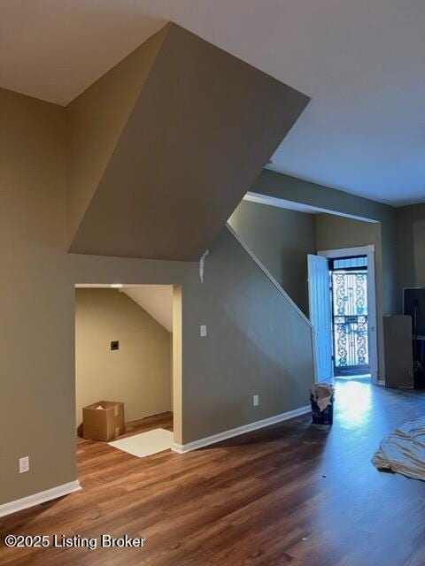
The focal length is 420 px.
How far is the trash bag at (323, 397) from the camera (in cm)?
480.1
